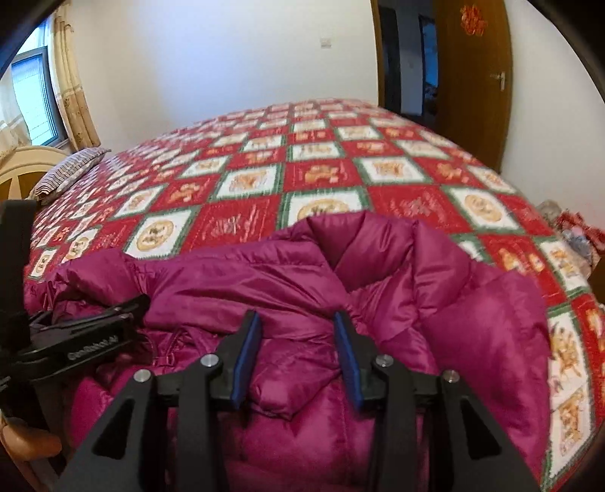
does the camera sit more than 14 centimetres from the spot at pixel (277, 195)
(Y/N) Y
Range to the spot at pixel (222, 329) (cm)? ~11.9 centimetres
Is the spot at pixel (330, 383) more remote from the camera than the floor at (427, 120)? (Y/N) N
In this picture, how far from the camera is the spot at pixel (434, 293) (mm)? ~108 millimetres
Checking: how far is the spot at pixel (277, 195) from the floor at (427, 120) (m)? ~3.723 metres
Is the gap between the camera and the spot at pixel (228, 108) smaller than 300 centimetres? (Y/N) Y
